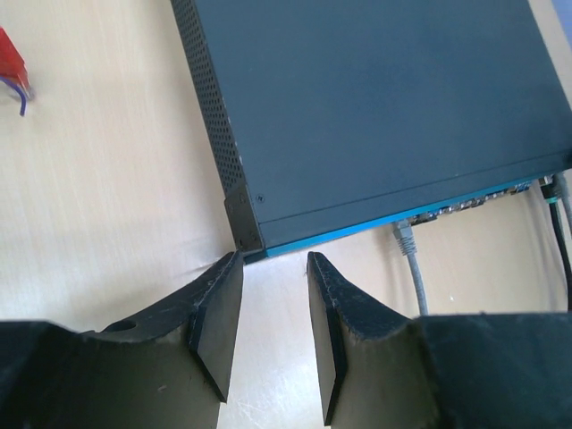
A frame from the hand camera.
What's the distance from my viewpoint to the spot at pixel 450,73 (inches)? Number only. 12.8
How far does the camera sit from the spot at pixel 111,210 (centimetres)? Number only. 21.3
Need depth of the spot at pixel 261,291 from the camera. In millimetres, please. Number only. 243
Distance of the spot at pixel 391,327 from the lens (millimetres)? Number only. 69
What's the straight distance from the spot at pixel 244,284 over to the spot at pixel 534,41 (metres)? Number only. 0.454
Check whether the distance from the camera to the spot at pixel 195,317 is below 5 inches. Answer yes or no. Yes
